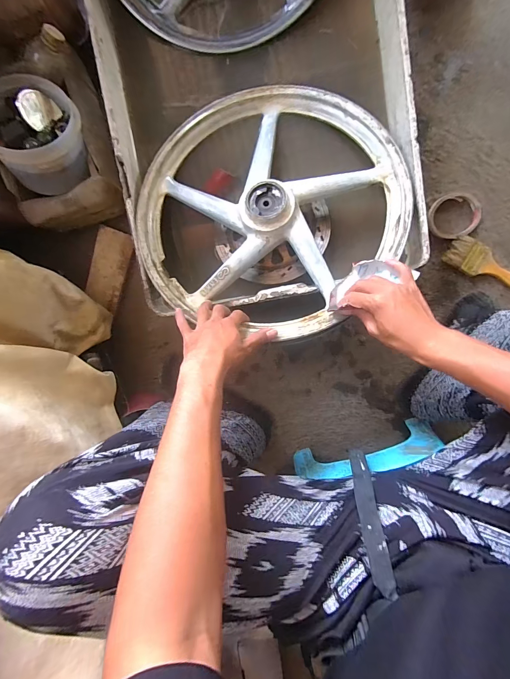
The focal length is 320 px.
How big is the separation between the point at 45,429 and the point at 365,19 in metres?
0.840

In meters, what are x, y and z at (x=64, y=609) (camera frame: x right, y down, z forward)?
(-0.139, 0.197, 0.234)

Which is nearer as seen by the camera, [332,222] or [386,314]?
[386,314]

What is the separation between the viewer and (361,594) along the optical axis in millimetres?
369

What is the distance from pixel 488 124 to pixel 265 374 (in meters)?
0.625

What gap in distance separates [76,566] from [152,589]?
0.217 ft

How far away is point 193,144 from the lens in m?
0.585

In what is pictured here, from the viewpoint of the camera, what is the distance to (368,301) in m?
0.416

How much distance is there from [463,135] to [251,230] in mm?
435

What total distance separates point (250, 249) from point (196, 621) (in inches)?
18.08

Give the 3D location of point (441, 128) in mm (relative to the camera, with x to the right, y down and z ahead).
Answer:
(341, -386, 585)

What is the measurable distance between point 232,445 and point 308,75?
73.1cm

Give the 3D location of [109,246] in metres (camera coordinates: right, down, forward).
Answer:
(-0.308, -0.197, 0.679)

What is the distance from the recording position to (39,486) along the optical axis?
28.0 centimetres

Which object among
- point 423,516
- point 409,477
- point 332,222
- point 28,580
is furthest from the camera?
point 332,222

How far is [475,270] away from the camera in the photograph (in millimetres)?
602

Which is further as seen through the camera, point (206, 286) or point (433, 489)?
point (206, 286)

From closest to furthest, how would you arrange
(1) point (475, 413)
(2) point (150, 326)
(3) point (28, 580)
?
(3) point (28, 580) → (1) point (475, 413) → (2) point (150, 326)

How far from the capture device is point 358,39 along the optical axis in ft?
1.874

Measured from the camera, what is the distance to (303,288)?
54.1 centimetres

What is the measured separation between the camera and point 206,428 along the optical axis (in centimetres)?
31.7

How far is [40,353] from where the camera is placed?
0.511 metres

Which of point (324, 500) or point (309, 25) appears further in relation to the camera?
point (309, 25)
